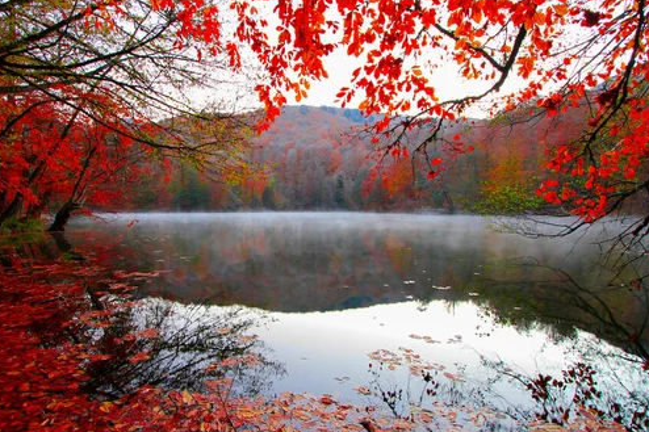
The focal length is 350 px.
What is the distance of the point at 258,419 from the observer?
3.36 metres

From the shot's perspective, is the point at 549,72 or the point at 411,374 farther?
the point at 549,72

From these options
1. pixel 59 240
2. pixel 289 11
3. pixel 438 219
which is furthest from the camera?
pixel 438 219

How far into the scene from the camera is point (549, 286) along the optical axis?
9761 millimetres

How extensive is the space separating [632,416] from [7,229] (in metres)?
23.8

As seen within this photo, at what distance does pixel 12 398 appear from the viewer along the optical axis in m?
3.09

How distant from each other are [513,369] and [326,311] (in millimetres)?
3668

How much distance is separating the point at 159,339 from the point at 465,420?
4.35 m

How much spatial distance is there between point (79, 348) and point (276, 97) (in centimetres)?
479

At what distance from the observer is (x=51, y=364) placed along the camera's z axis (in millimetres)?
3920

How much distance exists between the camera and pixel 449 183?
4966 centimetres

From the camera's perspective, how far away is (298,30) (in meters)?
4.19

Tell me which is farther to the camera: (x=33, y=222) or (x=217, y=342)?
(x=33, y=222)

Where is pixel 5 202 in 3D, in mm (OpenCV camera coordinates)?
(-18969, -774, 19759)

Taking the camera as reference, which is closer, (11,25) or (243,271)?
(11,25)

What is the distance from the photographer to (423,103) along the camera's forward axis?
185 inches

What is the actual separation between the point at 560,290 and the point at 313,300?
6318 millimetres

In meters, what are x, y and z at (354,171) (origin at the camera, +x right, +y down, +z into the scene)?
(5.89, -9.12, 74.48)

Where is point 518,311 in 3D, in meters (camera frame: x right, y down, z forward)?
(4.11, 2.07, 7.74)

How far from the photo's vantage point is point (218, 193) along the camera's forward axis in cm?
6747

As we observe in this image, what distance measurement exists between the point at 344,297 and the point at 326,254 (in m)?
6.76

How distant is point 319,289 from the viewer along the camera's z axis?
31.4ft

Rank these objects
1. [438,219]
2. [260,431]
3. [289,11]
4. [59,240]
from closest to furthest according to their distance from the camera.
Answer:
[260,431]
[289,11]
[59,240]
[438,219]
